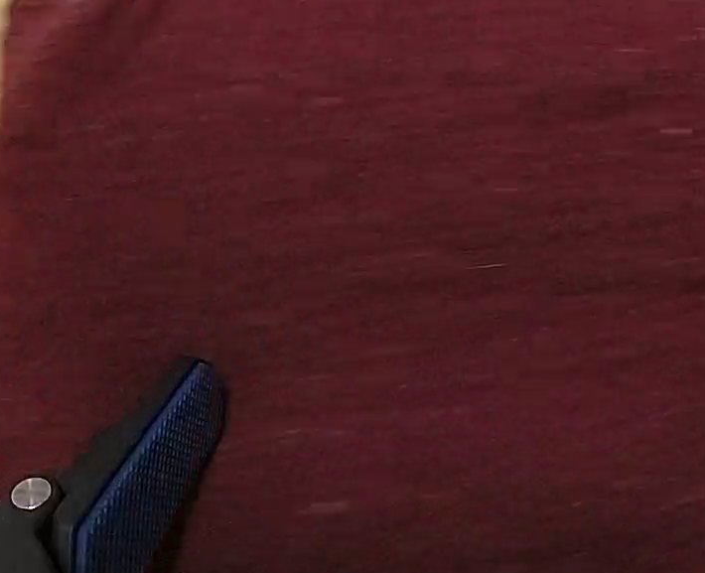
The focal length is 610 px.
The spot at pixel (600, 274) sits 11.7 centimeters from the camera.
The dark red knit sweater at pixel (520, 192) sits 12.3 centimeters from the camera.
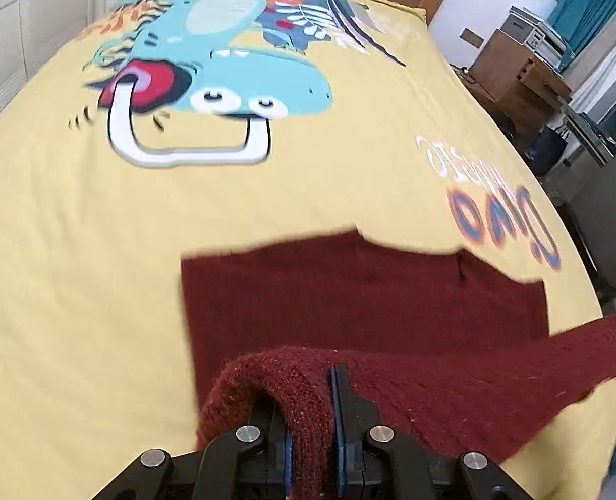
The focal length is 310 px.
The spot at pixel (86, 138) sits 33.1 centimeters from the camera.
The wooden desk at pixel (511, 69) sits 126.6 centimeters from the camera.
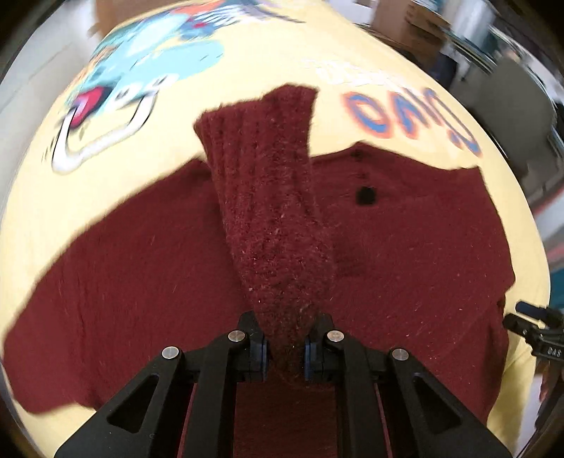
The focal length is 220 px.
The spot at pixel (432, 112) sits 26.8 centimeters from the camera.
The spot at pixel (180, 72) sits 25.6 centimeters from the camera.
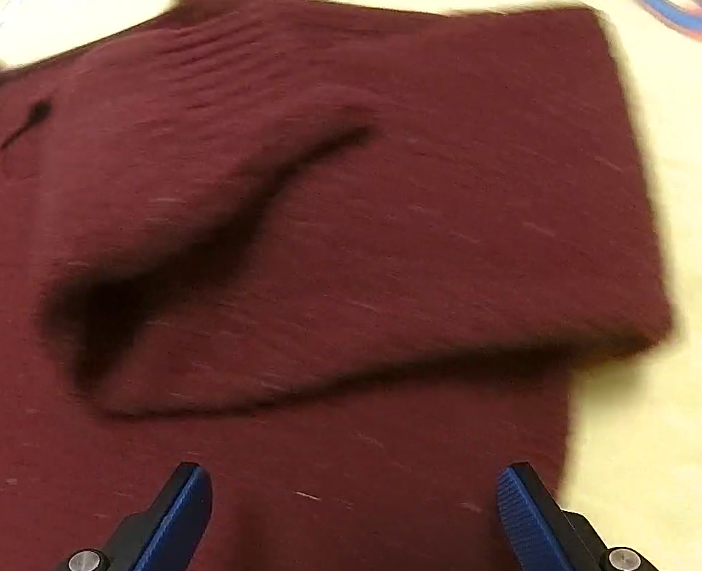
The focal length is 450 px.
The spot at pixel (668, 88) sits 18.4 centimeters from the camera.
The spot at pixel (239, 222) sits 15.8 centimeters from the camera.
